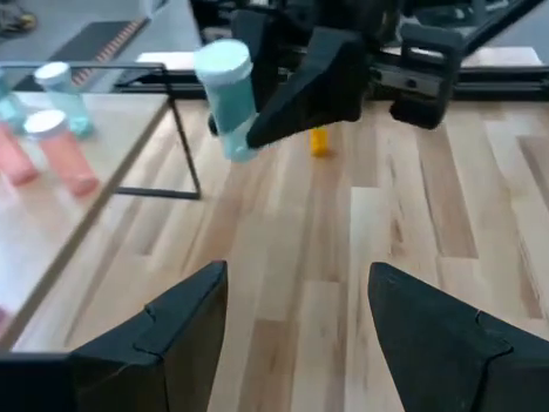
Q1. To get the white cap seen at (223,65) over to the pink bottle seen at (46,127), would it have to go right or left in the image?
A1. Left

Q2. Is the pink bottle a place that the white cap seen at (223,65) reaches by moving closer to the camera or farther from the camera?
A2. Farther

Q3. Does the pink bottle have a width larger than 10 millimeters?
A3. Yes

